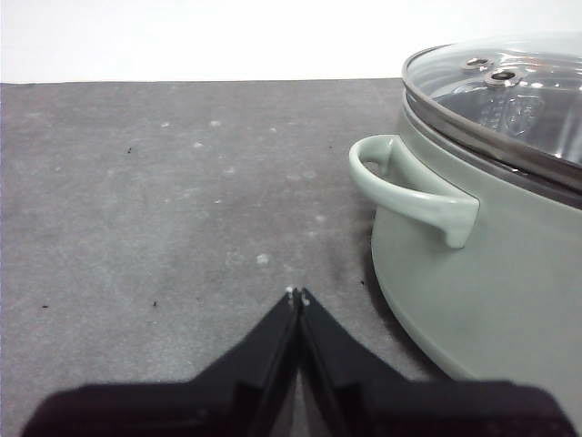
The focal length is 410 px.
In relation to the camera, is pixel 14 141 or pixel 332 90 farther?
pixel 332 90

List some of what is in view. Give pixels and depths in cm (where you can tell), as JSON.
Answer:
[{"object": "steamer", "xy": [491, 301], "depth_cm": 18.1}, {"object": "lid", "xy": [509, 91]}]

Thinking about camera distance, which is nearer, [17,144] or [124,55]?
[17,144]

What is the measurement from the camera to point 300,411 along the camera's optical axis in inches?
8.81

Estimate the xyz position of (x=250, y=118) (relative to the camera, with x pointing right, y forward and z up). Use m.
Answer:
(-0.066, 0.575, 0.140)

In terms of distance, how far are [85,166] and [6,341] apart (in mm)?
240

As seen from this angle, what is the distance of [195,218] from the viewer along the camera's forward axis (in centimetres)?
37.3

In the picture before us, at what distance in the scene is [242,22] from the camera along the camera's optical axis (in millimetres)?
682

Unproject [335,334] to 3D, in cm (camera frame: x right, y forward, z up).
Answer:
(0.9, 9.7, -2.7)

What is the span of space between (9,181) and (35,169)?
2.9 centimetres

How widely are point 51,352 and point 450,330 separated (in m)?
0.23

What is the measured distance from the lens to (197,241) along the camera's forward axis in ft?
1.13

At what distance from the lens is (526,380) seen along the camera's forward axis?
178 mm

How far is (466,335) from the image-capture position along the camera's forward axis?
0.20m

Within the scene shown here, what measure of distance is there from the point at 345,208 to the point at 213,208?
0.407 feet

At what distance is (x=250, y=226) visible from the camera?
365mm

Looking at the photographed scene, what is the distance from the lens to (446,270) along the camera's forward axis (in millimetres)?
194

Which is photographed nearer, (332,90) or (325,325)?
(325,325)
